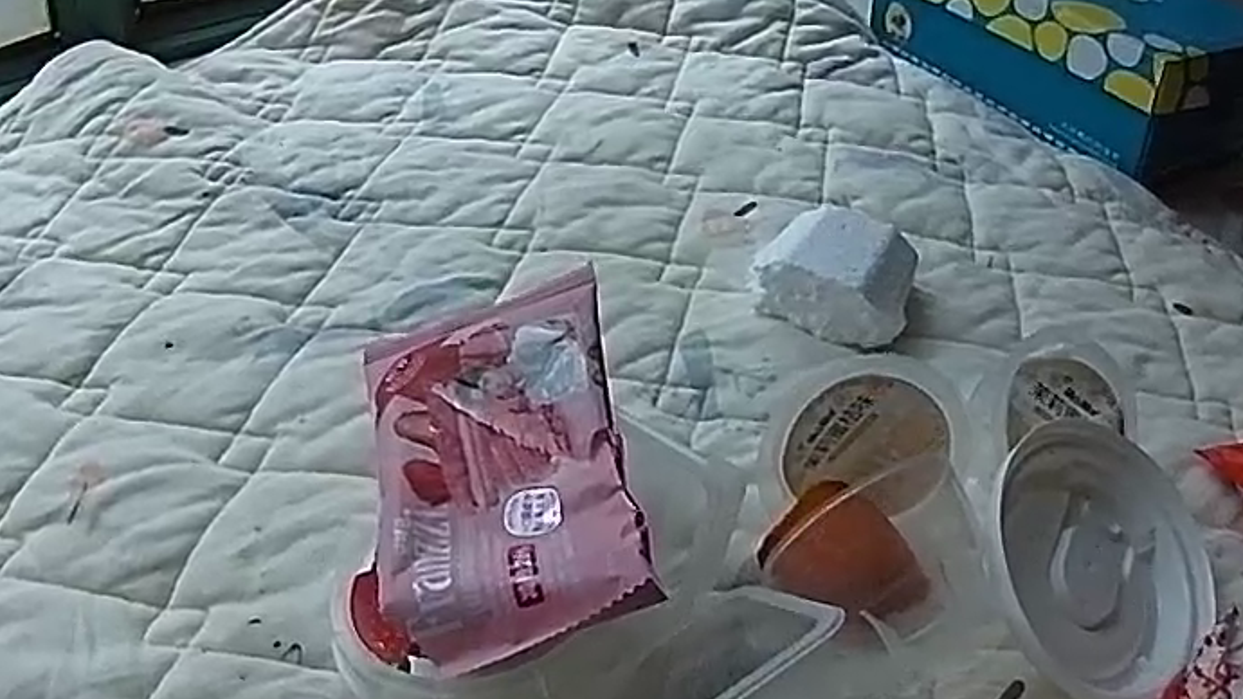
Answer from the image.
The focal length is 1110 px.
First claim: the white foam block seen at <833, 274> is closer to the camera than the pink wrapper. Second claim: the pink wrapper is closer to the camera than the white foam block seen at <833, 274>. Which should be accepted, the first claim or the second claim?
The second claim

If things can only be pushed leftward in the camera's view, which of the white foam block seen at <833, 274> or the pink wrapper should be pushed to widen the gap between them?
The pink wrapper

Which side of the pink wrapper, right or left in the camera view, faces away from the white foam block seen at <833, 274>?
Left

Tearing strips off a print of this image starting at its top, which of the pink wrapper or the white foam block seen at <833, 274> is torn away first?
The white foam block

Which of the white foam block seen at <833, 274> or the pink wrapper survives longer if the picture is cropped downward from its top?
The pink wrapper

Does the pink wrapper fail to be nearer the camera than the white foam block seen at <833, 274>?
No

